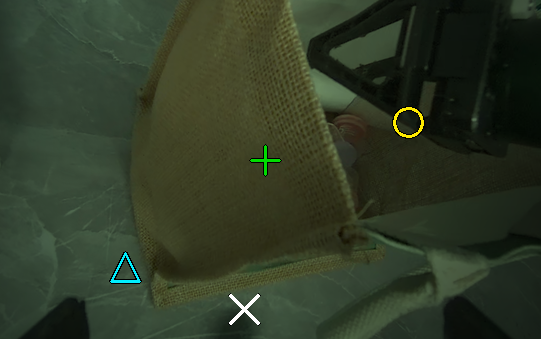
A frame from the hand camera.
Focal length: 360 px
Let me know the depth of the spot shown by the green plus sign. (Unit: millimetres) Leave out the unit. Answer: 146
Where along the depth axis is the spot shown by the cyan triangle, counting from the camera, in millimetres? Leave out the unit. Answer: 305
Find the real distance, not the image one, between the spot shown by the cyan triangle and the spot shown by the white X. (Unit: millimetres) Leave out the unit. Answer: 107
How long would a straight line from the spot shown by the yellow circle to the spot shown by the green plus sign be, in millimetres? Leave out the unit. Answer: 71
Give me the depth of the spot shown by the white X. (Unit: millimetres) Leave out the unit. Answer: 340
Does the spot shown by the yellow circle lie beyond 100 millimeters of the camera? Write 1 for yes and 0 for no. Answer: 1
